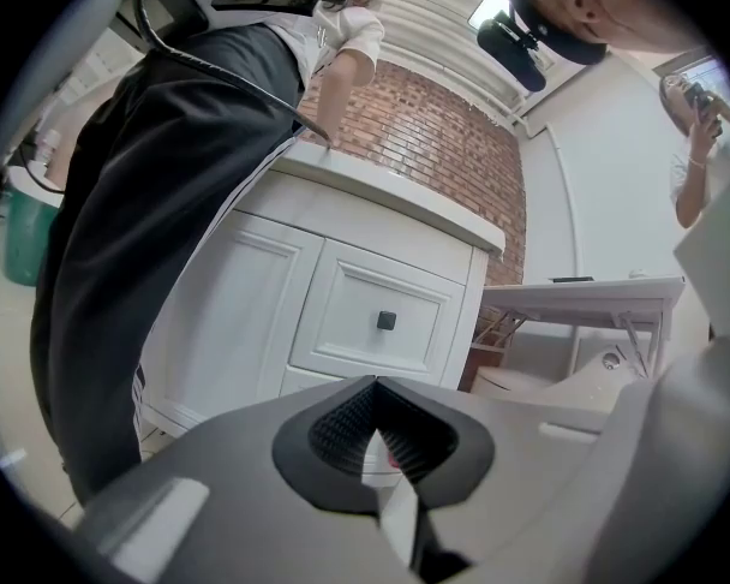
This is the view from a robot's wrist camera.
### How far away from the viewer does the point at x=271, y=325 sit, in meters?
Approx. 0.285 meters.

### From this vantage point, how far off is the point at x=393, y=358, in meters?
Approx. 0.323 meters.

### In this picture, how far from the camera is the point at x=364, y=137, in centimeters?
Approx. 83.8 centimeters.

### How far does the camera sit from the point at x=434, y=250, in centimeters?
Approx. 34.3 centimeters.

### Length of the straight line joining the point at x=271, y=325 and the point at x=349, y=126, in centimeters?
Approx. 114.9 centimeters.

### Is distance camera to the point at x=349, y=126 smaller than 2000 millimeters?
Yes.

